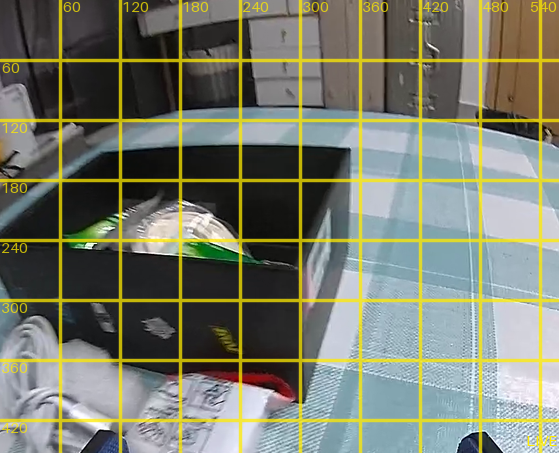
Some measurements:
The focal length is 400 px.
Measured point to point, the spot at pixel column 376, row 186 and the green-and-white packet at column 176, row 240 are 199 millimetres apart.
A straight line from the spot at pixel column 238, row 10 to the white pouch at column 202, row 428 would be 2044 millimetres long.
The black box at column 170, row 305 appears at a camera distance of 153 millimetres.
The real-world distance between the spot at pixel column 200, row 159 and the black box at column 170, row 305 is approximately 122 millimetres.
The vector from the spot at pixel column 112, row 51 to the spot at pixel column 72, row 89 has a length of 446 millimetres.
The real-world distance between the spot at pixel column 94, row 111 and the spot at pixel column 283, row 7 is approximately 1336 millimetres.
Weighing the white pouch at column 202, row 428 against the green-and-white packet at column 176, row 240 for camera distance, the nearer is the white pouch.
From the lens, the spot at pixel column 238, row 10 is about 1793 millimetres away.
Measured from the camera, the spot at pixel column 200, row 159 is 250 millimetres away.
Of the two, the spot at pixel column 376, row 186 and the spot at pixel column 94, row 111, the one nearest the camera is the spot at pixel column 376, row 186.
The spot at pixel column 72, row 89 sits 2289 millimetres from the camera.
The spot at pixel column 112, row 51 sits 2062 millimetres from the camera.
